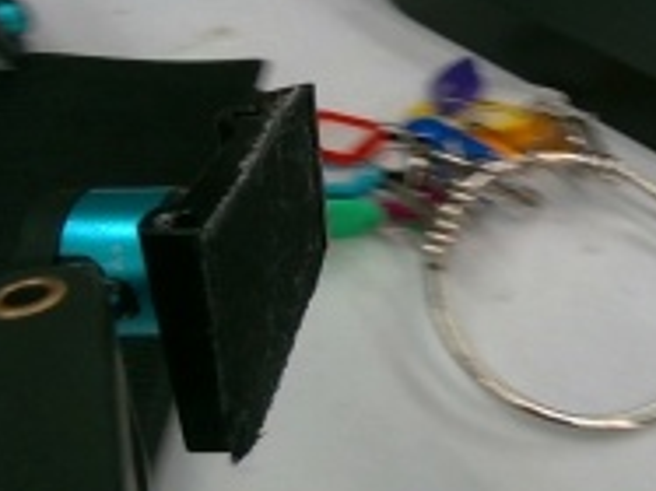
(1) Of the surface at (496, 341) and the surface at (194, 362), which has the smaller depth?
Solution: The surface at (194, 362) sits closer.
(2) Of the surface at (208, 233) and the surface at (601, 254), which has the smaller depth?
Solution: The surface at (208, 233) sits closer.
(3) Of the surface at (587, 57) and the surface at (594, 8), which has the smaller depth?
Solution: The surface at (587, 57) sits closer.
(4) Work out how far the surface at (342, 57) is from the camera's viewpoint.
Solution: Its depth is about 12.8 in.
